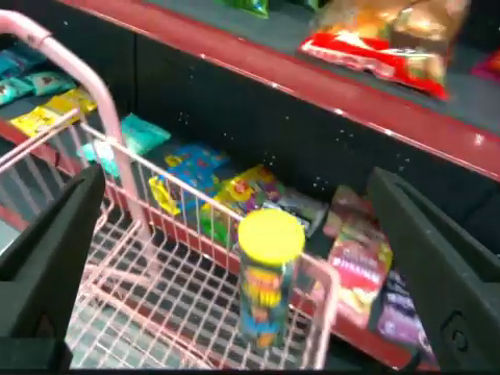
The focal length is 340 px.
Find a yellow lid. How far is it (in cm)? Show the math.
Position in the image: (272, 238)
Edges: (239, 237), (304, 237)
Size in pixels = 304 - 239 = 65 px
True size ≈ 6.8 cm
Distance = focal length × true size / size in pixels = 340 × 6.8 / 65 = 35.6 cm
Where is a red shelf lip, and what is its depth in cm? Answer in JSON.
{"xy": [499, 157], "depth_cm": 34.4}
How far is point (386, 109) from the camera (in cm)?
37.7
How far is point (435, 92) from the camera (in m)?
0.36
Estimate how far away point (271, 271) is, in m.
0.35
